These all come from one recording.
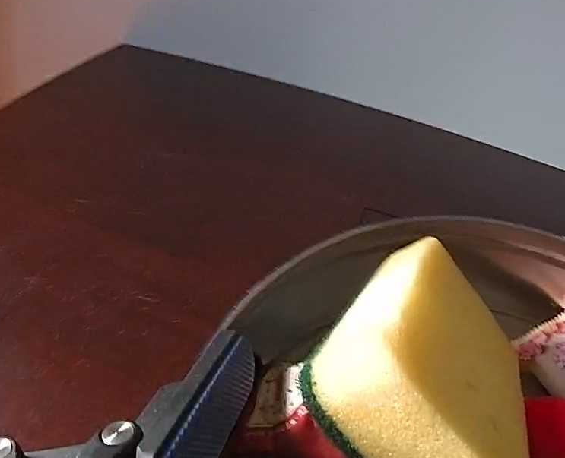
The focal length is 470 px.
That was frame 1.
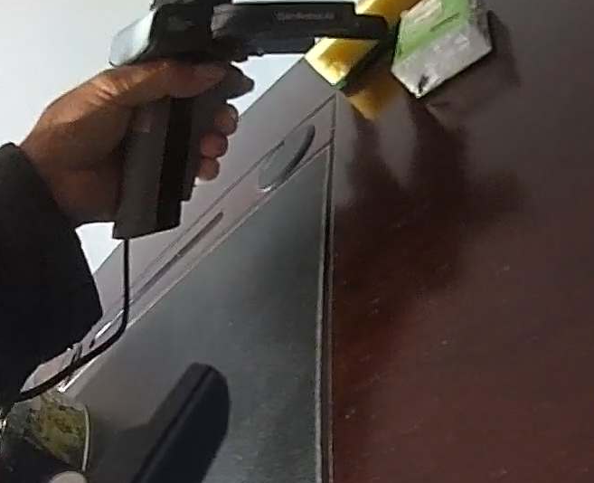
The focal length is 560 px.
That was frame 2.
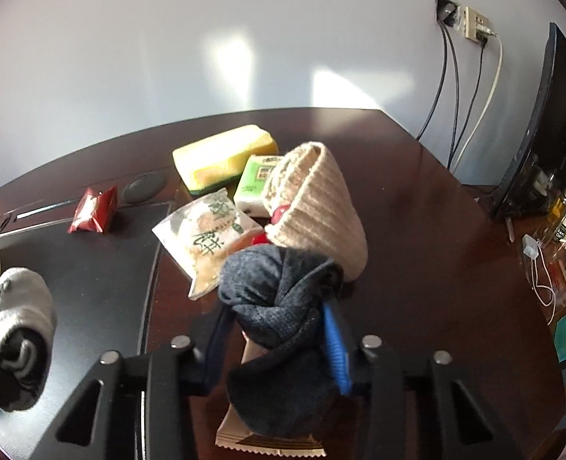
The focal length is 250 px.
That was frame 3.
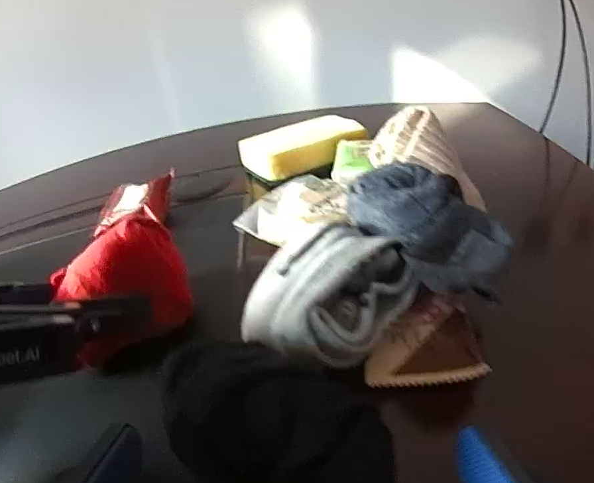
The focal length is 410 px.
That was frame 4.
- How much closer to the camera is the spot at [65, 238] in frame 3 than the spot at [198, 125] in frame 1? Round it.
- 0.20 metres
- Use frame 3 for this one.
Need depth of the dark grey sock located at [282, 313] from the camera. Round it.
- 0.09 metres
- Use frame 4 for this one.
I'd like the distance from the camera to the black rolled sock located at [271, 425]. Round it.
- 0.11 metres
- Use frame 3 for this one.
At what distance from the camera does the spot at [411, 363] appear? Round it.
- 0.07 metres
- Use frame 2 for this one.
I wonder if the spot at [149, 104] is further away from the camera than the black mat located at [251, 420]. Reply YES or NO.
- YES
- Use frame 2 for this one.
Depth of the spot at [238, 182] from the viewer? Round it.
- 0.43 metres
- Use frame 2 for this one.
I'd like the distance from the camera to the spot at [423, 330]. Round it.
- 0.16 metres
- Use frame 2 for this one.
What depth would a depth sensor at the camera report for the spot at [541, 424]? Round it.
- 0.11 metres
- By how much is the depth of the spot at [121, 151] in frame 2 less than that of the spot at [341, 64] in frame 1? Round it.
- 0.13 metres
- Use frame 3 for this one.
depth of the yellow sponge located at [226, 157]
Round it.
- 0.23 metres
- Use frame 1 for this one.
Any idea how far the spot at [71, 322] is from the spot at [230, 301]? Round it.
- 0.09 metres
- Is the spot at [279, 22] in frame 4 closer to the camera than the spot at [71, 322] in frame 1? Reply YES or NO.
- NO
